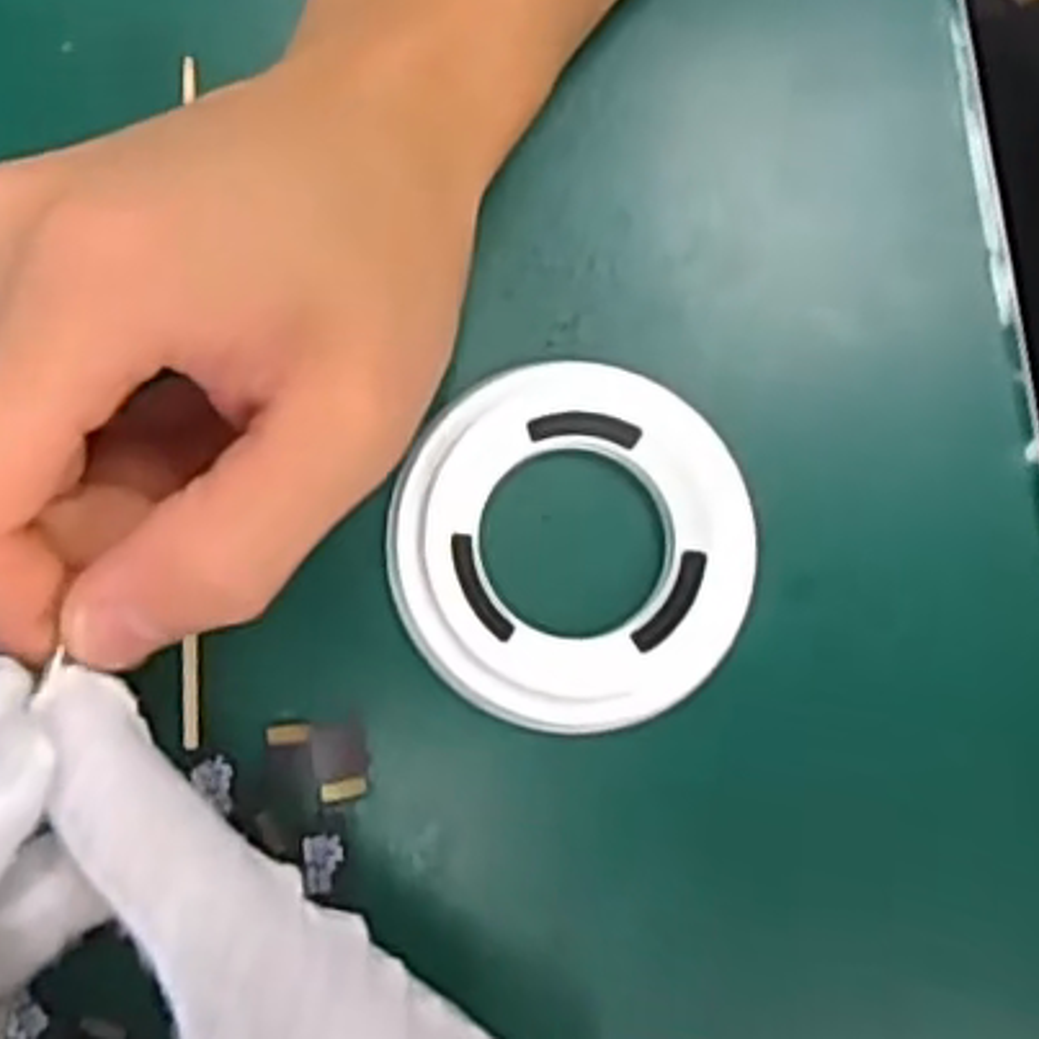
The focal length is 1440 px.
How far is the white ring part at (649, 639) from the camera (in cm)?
28.6
